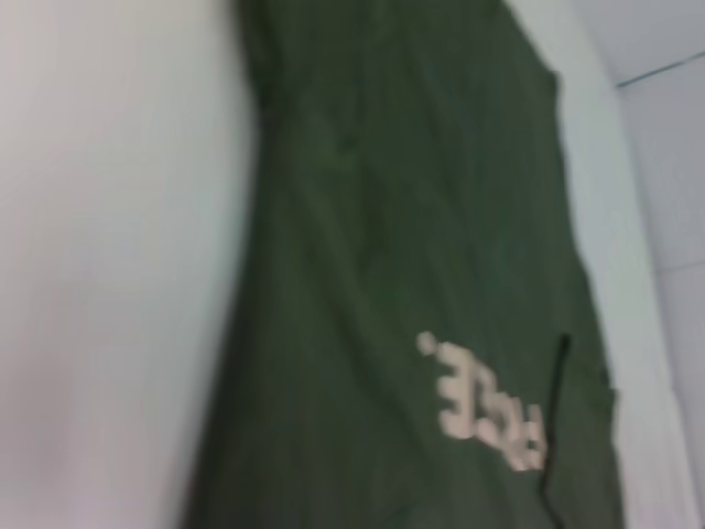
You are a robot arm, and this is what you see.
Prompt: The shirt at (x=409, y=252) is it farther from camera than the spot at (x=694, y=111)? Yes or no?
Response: no

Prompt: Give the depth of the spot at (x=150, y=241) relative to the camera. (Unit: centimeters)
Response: 23.4 cm

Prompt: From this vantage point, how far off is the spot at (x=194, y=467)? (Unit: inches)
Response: 8.8 in

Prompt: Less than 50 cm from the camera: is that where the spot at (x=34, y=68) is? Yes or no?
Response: yes

